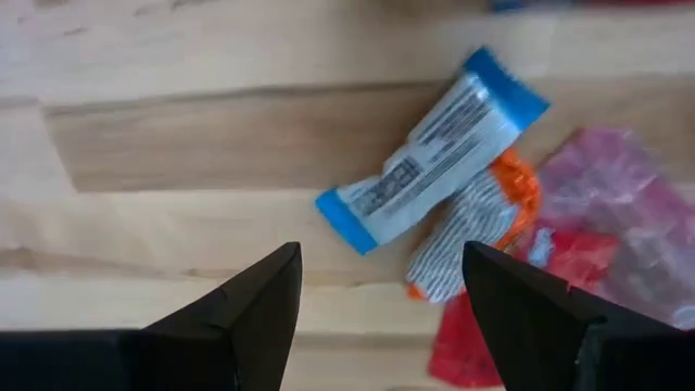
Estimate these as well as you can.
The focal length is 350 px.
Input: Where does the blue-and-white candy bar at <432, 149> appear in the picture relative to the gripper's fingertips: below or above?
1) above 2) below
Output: 1)
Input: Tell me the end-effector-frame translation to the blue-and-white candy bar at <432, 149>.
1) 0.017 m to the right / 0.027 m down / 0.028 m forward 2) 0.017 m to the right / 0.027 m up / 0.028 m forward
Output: 2)
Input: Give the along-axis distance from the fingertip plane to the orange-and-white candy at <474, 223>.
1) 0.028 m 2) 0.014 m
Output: 1)
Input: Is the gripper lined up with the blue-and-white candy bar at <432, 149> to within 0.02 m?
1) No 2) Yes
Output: 1)
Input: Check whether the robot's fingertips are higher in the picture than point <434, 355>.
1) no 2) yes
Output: 2)
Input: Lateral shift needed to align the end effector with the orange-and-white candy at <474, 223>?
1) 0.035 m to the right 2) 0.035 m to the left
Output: 1)
